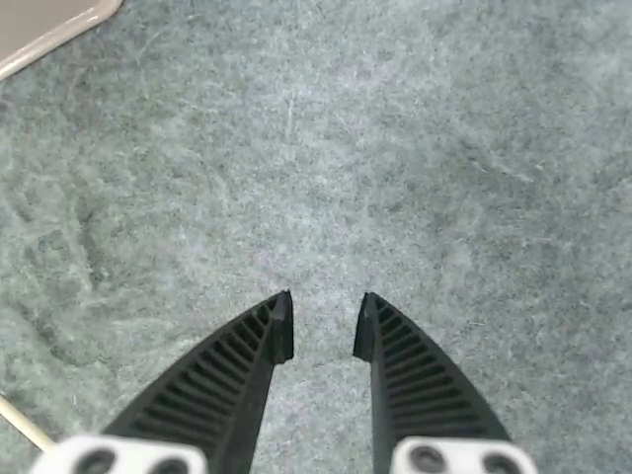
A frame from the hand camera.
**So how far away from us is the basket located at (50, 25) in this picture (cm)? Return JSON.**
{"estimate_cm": 22.0}

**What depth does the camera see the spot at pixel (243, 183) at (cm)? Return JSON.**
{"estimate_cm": 21.2}

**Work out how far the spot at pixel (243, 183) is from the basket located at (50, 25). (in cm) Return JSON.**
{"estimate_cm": 12.5}

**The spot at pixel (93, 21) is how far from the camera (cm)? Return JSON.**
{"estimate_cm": 22.4}

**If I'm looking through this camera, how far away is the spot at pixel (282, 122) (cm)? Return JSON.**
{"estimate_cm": 21.1}

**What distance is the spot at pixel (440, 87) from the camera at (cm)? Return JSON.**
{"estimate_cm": 20.2}

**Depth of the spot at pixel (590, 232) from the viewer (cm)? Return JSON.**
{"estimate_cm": 19.1}

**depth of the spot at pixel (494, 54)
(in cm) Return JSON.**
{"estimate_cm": 20.0}

